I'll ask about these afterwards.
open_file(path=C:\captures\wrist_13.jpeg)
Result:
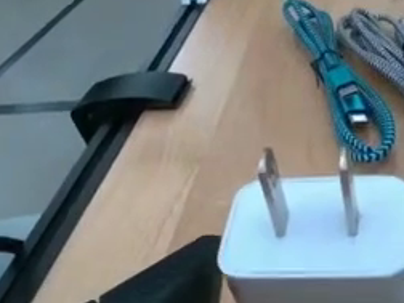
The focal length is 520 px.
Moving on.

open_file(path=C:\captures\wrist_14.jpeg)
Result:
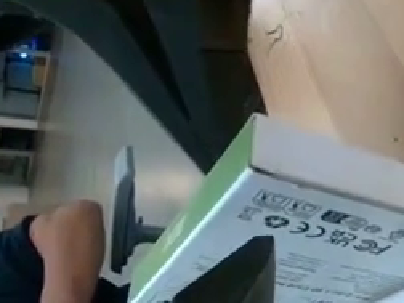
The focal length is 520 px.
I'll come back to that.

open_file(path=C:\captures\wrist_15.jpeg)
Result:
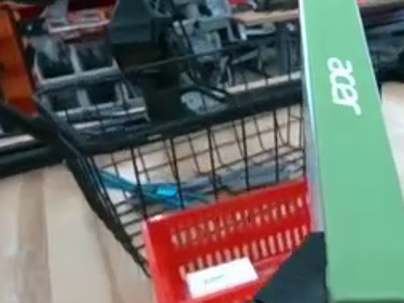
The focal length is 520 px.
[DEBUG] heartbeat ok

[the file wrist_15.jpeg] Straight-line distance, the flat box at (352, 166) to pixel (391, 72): 772mm.
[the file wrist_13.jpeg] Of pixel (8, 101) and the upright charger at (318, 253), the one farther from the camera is pixel (8, 101).
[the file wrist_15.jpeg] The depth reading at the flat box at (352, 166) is 92mm.
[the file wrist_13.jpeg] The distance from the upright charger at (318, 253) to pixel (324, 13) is 239mm.
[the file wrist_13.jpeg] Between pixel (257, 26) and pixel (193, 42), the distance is 41mm.
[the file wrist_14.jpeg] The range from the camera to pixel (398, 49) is 190mm.
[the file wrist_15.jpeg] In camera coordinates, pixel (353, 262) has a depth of 78mm.
